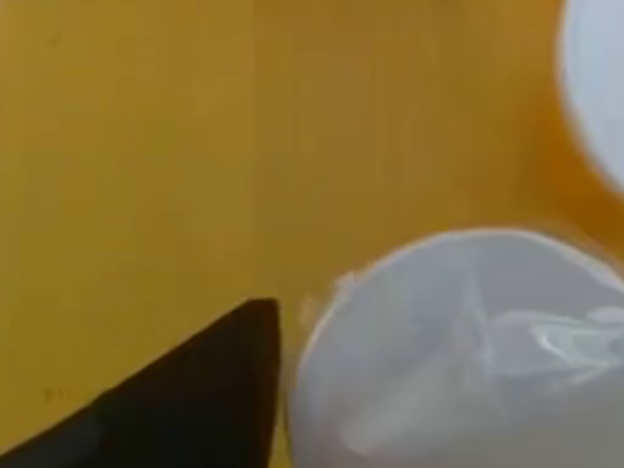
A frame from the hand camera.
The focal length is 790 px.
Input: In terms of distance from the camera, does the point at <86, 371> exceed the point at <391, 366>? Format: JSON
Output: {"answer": true}
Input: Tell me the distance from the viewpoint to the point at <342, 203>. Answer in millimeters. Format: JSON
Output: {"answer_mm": 155}
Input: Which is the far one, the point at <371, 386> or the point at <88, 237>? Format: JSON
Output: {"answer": "point at <88, 237>"}
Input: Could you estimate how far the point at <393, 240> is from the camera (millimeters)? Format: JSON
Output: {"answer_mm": 153}
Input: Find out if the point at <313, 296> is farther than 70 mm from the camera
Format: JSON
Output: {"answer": true}
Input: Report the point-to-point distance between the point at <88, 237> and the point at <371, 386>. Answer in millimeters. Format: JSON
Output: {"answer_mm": 97}
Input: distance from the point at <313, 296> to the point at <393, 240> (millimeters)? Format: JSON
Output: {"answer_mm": 19}
